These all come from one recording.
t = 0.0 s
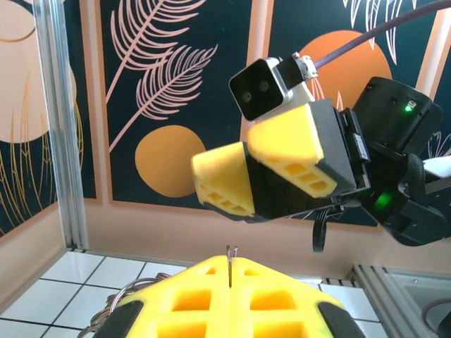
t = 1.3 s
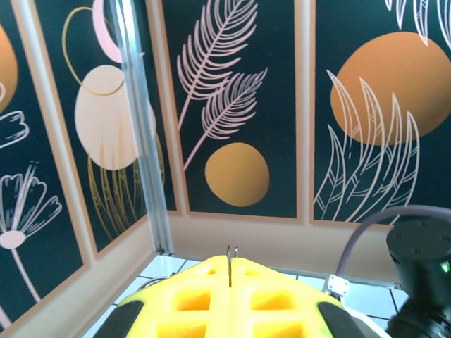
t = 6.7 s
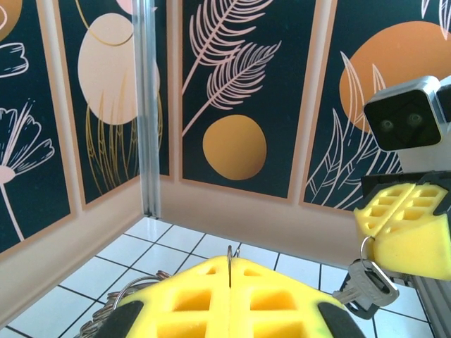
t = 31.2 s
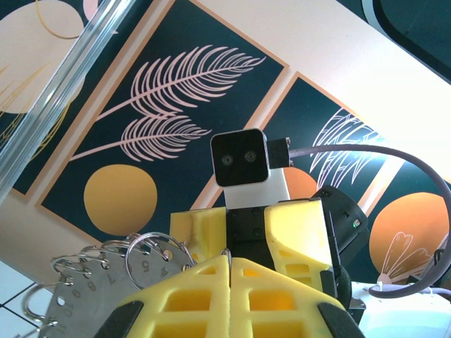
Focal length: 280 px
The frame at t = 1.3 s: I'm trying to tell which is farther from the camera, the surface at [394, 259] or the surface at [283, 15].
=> the surface at [283, 15]
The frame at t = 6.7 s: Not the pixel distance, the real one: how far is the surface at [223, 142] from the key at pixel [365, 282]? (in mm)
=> 623 mm
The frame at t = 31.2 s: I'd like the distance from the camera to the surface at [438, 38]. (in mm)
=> 2001 mm
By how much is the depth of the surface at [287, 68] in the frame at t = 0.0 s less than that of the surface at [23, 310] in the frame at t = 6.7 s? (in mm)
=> 279 mm
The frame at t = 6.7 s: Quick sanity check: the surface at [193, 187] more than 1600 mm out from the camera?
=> no
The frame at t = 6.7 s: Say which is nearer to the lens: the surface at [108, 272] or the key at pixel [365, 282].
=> the key at pixel [365, 282]
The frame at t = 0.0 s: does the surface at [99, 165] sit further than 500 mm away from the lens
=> yes
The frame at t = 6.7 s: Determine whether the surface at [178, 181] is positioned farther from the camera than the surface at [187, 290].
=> yes
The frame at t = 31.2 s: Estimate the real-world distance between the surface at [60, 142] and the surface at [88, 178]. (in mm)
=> 108 mm
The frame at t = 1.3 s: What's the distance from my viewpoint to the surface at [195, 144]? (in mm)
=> 757 mm
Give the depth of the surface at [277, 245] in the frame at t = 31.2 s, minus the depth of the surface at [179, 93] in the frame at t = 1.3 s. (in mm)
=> -602 mm
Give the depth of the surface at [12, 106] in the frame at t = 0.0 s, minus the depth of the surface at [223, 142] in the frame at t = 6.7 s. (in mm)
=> -233 mm
